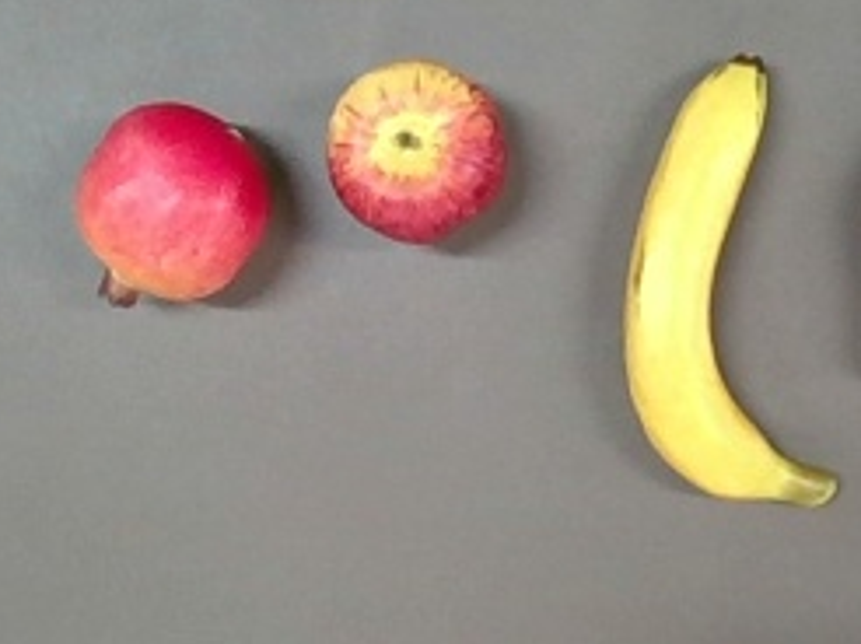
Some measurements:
Prompt: If the photo were rotated 360 degrees, which side would the long yellow banana end up on, right or left?
Response: right

Prompt: Quick one: tapping the long yellow banana to move it nearer the red-and-yellow streaked apple. left or right side, as seen in the image?
Response: right

Prompt: Trimming the image upward from its lower edge, which of the long yellow banana or the red-and-yellow streaked apple is the first to be trimmed off?
Response: the long yellow banana

